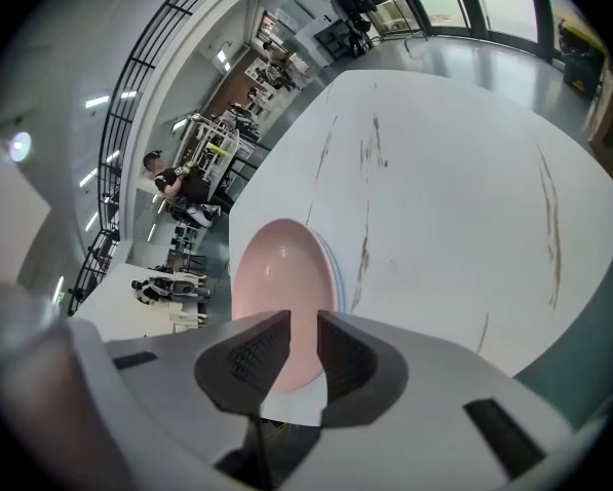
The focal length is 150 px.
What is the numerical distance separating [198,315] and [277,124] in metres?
4.46

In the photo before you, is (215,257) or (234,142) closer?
(234,142)

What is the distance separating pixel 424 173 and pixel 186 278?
439.2 centimetres

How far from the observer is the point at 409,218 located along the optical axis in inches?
6.37

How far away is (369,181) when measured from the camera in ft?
0.69

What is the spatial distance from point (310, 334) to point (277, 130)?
3.55m

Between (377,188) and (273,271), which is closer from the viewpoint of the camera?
(377,188)

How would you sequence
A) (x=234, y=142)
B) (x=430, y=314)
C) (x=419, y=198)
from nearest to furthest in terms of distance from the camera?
1. (x=430, y=314)
2. (x=419, y=198)
3. (x=234, y=142)

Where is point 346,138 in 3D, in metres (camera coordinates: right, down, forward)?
(0.080, -0.212, 0.263)

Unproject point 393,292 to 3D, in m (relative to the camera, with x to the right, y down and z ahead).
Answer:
(0.097, 0.053, 0.158)

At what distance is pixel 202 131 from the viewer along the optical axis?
2.65 m

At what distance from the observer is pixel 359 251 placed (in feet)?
0.65

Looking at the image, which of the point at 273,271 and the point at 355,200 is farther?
the point at 273,271

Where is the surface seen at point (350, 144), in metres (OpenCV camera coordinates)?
(0.083, -0.188, 0.252)

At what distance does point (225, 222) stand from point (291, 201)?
352.3 cm

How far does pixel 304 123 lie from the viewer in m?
0.40

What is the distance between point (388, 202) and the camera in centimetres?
18.4

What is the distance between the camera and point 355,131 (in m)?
0.25

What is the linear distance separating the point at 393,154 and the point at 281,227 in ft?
0.68

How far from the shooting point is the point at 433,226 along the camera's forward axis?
14.0 centimetres

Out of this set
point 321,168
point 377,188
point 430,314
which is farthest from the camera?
point 321,168

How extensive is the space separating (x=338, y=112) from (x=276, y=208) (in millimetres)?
285

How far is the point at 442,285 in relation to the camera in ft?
0.41
